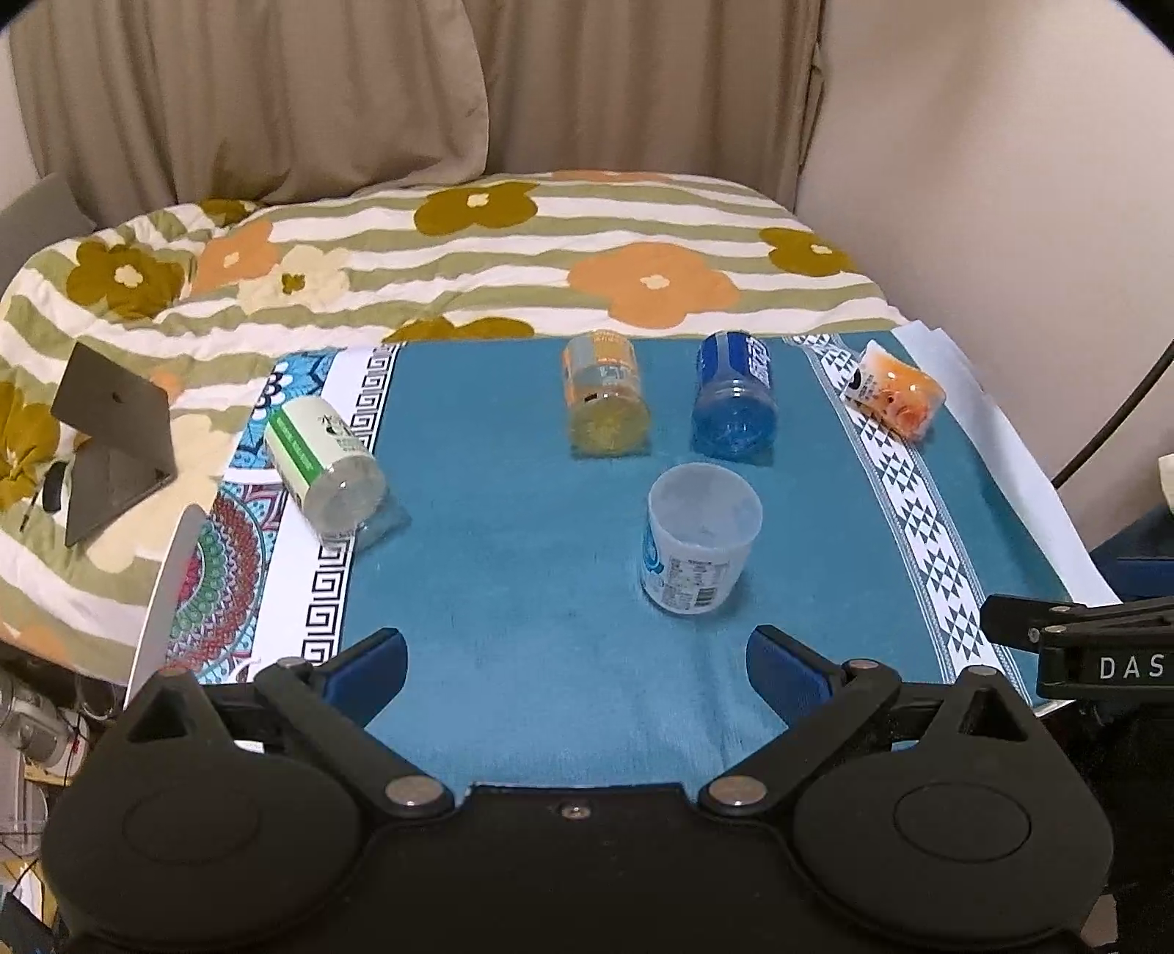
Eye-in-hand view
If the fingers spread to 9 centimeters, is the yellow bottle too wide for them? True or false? false
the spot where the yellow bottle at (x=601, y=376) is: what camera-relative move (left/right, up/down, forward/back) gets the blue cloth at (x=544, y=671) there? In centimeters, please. right by 3.5, then up by 18.3, then forward by 6.3
